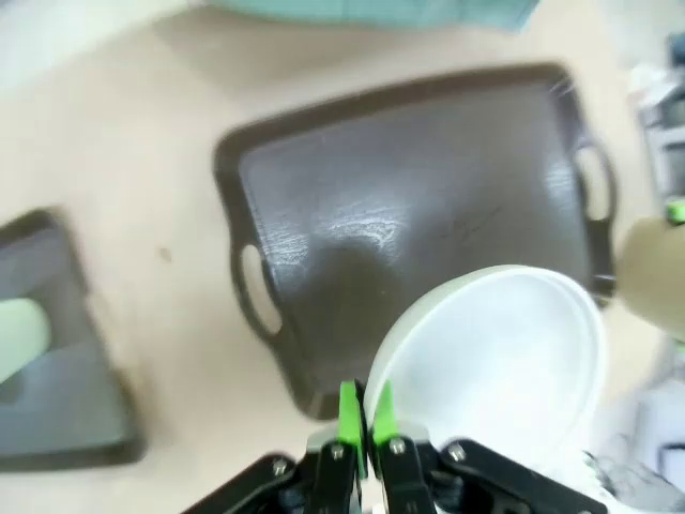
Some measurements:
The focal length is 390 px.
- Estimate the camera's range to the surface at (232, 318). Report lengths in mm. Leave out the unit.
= 349
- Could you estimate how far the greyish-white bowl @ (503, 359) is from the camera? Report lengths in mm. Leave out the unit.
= 154
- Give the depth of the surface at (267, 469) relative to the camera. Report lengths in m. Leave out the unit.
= 0.088
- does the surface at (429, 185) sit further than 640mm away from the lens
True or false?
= False
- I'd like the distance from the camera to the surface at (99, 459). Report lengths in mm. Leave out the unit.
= 327
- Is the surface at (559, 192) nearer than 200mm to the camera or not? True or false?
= False
